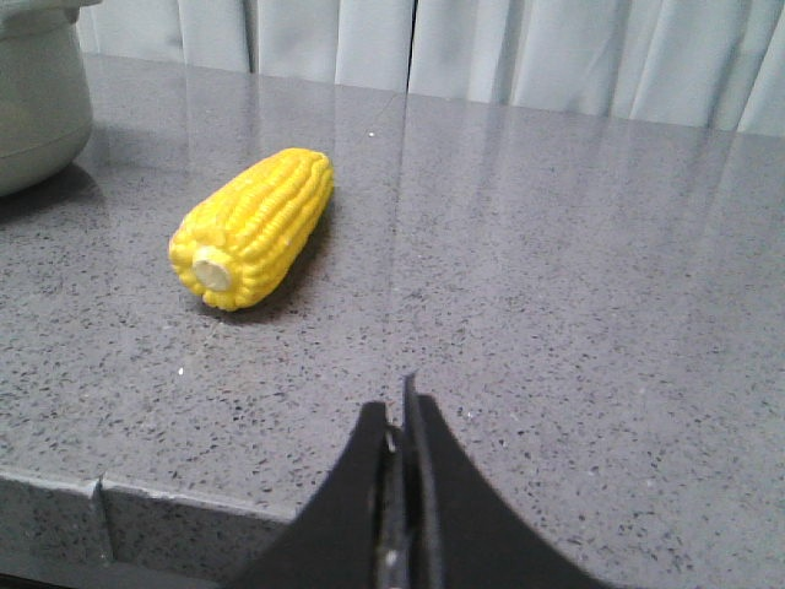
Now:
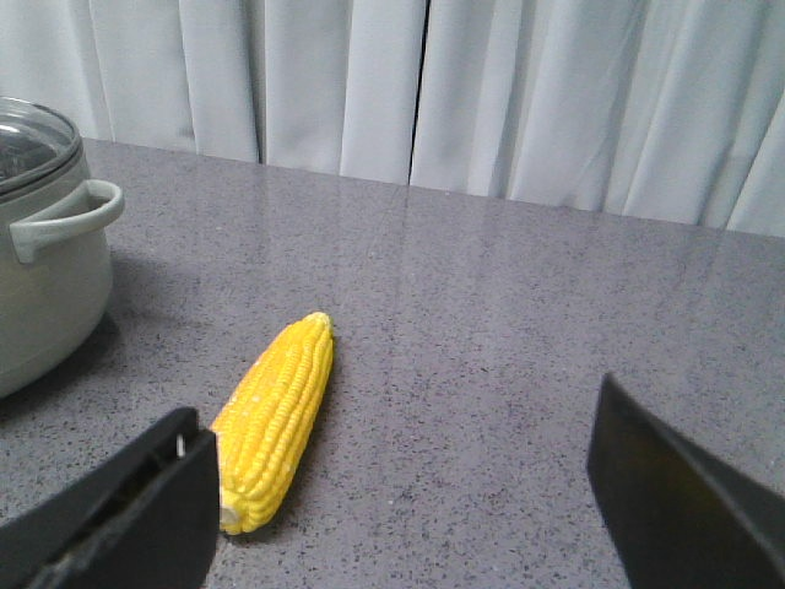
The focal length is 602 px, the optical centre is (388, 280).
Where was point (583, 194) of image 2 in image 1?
[589, 96]
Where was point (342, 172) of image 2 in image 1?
[338, 80]
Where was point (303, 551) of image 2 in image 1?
[304, 330]
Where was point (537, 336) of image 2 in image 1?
[549, 193]
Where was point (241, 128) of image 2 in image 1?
[231, 33]
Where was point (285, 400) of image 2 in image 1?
[281, 188]
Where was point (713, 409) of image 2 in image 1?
[740, 246]
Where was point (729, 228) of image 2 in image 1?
[739, 130]
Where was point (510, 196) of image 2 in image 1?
[513, 103]
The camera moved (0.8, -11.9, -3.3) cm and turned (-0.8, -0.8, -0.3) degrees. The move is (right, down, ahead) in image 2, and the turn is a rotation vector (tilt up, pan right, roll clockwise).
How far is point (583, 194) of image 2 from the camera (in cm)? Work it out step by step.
Match in image 1: (589, 96)
Lens distortion: small
Corrected for the turn = (589, 96) rotated by (0.8, 0.8, 0.3) degrees = (600, 87)
Shift in y = 87 - 194 = -107 px
Pixels from centre = 87 - 280 = -193 px
Depth = (focal length * move down - pixels from centre * move ahead) / shift = (602 * (-11.9) - (-193) * (-3.3)) / (-107) = (-7163.8 - 636.9) / (-107) = -7800.7 / (-107) = 72.9 cm
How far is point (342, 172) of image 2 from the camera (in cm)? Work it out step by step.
Match in image 1: (338, 80)
Lens distortion: small
Corrected for the turn = (338, 80) rotated by (0.8, 0.8, 0.3) degrees = (347, 71)
Shift in y = 71 - 172 = -101 px
Pixels from centre = 71 - 280 = -209 px
Depth = (focal length * move down - pixels from centre * move ahead) / shift = (602 * (-11.9) - (-209) * (-3.3)) / (-101) = (-7163.8 - 689.7) / (-101) = -7853.5 / (-101) = 77.8 cm
